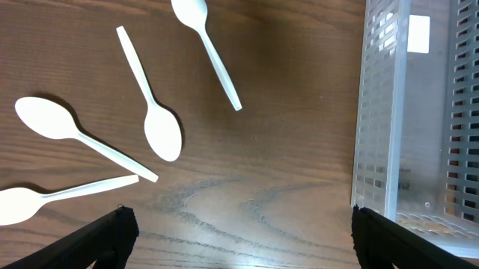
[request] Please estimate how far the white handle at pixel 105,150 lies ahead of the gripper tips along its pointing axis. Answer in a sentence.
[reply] The forward offset of the white handle at pixel 105,150 from the gripper's fingertips along the tool axis is 0.169 metres.
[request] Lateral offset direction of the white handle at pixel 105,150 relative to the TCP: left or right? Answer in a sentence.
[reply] To center on the white handle at pixel 105,150, the arm must translate left.
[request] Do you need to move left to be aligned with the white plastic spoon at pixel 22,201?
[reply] Yes.
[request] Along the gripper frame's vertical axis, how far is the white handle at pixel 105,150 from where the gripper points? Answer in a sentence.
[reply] The up/down offset of the white handle at pixel 105,150 from the tool axis, in the tool frame, is 0.065 metres down.
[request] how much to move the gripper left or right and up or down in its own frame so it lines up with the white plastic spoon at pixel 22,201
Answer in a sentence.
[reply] Aligning the claw with the white plastic spoon at pixel 22,201 in gripper coordinates takes 0.246 metres left and 0.113 metres down.
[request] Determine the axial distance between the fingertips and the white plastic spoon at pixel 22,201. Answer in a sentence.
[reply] The gripper's remaining advance to be level with the white plastic spoon at pixel 22,201 is 0.138 metres.
